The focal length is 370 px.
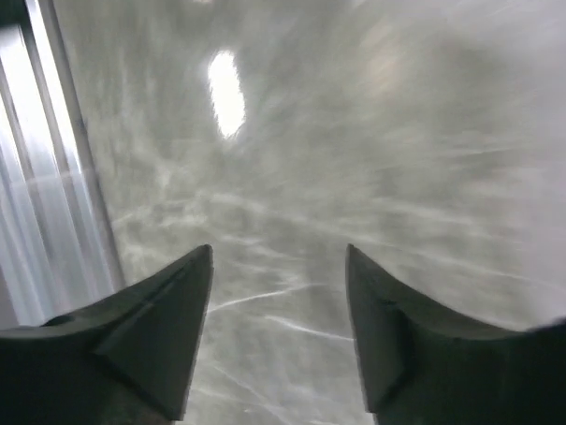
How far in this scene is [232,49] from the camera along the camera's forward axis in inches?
9.54

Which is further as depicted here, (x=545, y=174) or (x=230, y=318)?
(x=230, y=318)

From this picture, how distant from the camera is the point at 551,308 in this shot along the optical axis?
0.25m

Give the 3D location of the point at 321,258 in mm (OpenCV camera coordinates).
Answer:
(27, 33, 263)

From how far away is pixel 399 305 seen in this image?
8.7 cm

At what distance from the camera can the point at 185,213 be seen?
10.58 inches

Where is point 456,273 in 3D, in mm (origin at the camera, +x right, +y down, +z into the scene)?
(121, 43, 254)

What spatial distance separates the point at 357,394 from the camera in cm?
28.1

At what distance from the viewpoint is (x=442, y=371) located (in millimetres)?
53

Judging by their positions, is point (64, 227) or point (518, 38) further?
point (64, 227)

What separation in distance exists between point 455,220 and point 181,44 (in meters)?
0.22

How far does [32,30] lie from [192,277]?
24.7 centimetres

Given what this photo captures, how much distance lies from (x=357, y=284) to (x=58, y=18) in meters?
0.27

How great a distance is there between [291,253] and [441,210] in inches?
4.22

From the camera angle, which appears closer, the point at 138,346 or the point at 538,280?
the point at 138,346

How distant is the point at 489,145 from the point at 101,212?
0.910ft

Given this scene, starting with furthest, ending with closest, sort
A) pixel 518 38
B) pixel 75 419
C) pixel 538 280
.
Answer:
pixel 538 280, pixel 518 38, pixel 75 419

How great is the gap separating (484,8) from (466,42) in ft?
0.07

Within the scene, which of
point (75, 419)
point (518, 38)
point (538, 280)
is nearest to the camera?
point (75, 419)

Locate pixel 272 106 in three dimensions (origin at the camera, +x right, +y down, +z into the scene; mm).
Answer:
(-7, -71, 247)

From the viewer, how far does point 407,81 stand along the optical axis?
233mm

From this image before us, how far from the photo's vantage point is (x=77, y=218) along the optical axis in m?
0.28

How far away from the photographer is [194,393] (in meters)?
0.30
